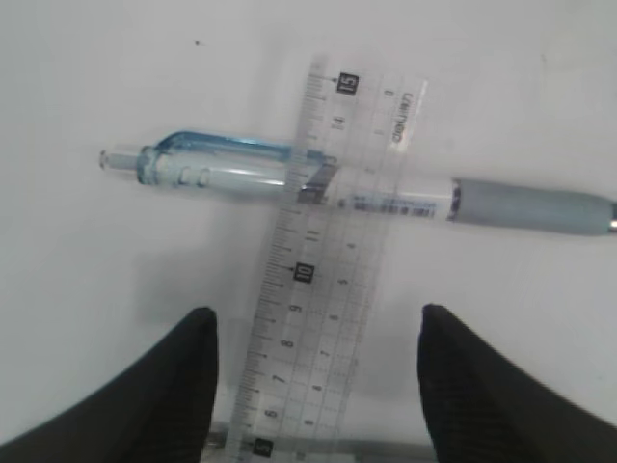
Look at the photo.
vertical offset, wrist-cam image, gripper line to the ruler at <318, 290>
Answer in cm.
up: 0.7
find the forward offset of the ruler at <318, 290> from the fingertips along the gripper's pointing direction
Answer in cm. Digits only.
1.3
